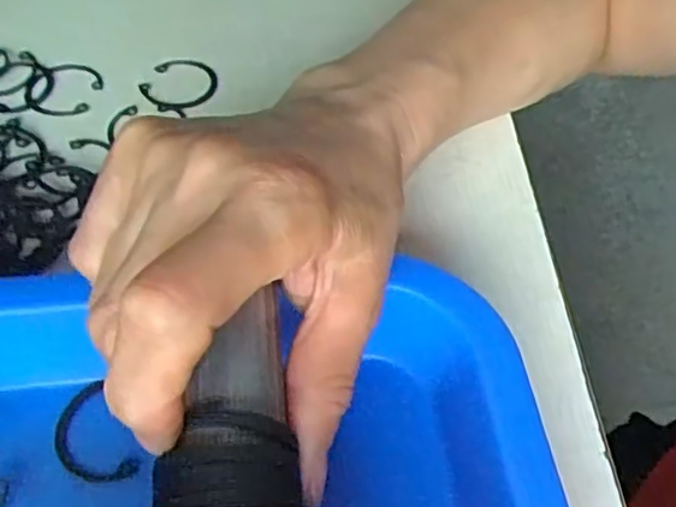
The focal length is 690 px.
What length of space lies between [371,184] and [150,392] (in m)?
0.088

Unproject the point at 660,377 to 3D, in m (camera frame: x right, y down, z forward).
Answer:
(0.499, 0.192, 1.066)

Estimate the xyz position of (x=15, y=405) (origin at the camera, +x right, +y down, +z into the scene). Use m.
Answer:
(-0.109, 0.051, 0.233)

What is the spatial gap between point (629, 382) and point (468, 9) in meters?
0.926

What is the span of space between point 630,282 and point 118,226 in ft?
3.739

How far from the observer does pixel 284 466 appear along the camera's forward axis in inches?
6.79

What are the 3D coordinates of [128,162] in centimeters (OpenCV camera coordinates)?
(-5.8, -2.5, 19.2)

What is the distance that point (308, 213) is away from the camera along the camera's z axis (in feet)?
0.553

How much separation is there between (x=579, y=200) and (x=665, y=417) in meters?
0.414

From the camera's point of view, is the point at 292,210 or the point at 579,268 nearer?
the point at 292,210

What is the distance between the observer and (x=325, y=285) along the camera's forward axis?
0.196 metres

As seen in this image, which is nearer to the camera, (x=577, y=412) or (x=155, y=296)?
(x=155, y=296)

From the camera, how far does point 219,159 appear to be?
0.173 meters

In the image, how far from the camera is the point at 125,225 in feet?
0.612

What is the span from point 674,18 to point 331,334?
0.696 ft

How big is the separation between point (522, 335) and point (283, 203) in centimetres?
13.0

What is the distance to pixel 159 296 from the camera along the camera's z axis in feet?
0.467

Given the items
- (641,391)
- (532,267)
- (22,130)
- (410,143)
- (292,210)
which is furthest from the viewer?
(641,391)

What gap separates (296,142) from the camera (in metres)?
0.189

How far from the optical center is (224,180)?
168 millimetres

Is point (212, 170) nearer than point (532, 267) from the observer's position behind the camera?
Yes

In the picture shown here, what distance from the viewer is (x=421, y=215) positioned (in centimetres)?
28.9

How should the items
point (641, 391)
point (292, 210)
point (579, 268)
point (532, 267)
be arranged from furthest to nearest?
point (579, 268) → point (641, 391) → point (532, 267) → point (292, 210)
